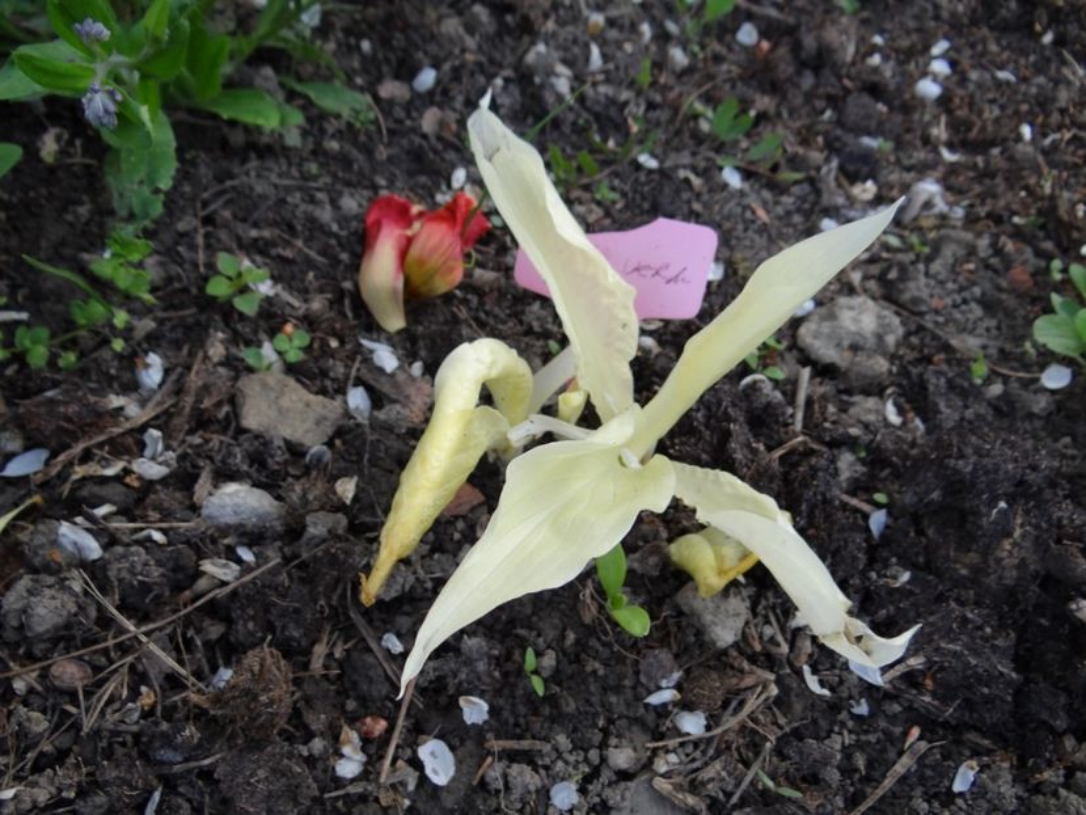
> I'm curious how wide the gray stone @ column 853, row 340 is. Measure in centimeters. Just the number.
3.0
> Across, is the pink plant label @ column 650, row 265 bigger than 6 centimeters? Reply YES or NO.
NO
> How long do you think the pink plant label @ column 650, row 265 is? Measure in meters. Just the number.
0.059
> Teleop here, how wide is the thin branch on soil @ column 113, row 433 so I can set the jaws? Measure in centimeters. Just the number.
0.3
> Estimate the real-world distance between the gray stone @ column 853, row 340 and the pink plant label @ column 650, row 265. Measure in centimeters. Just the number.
8.9
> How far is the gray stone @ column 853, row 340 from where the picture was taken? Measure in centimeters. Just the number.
50.0
